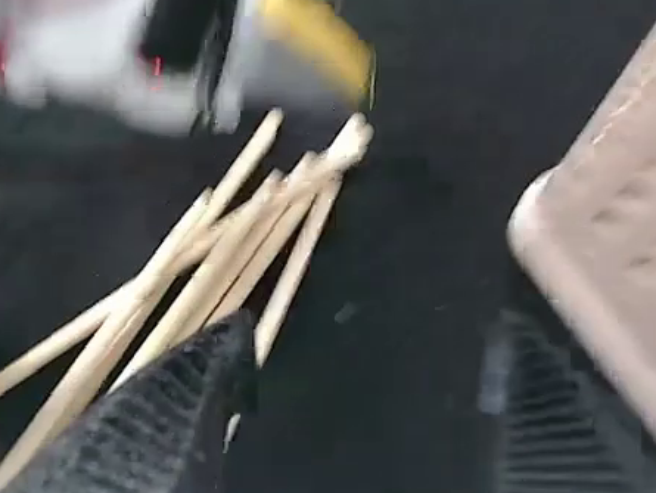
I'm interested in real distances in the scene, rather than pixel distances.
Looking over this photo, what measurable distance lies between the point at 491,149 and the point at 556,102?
32 mm

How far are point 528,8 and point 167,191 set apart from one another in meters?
0.156

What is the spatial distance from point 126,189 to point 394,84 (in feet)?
0.341

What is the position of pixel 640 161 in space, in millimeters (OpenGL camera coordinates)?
(79, 22, -173)

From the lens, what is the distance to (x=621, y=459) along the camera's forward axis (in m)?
0.090

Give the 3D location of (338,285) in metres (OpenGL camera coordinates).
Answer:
(0.003, -0.013, -0.220)

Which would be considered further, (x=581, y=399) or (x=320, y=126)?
(x=320, y=126)

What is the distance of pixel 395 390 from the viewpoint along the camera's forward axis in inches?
8.21

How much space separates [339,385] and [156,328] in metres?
0.060

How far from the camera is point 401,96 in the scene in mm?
244

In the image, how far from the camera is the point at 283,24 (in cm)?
16.7

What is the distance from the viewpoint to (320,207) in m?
0.229

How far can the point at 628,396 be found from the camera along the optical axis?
0.212 metres

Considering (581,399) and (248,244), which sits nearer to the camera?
(581,399)

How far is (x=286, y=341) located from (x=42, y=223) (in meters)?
0.091

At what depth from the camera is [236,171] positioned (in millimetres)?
230

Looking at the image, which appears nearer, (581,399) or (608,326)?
(581,399)

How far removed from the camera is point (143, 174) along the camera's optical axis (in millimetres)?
227

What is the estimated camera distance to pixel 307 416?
0.204 meters

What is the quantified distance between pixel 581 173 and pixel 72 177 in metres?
0.164

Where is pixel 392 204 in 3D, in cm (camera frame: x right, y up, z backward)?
(2.2, 1.5, -23.1)

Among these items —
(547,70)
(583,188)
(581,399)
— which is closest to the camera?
(581,399)

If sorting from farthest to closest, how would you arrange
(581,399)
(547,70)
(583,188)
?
(547,70)
(583,188)
(581,399)
